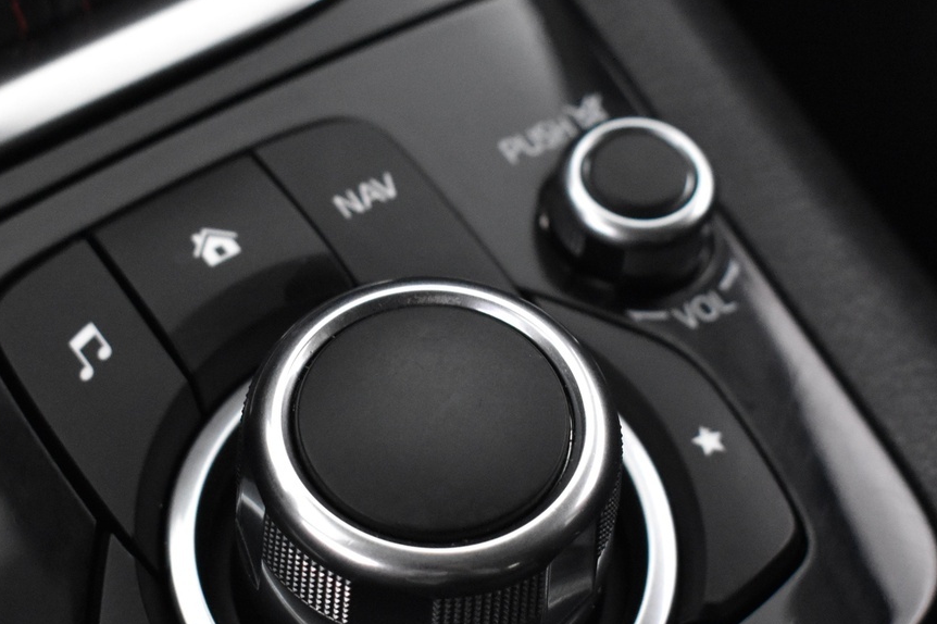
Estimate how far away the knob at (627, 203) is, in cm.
30.7
